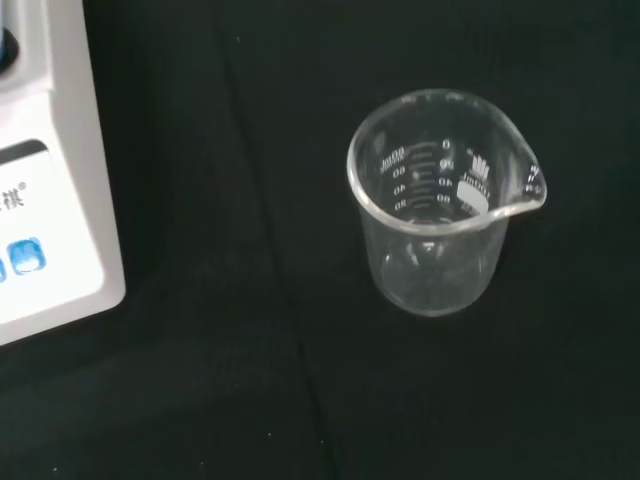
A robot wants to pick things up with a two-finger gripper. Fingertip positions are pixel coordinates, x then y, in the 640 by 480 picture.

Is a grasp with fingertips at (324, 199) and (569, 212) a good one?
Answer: Yes

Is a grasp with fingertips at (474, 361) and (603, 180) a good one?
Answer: No

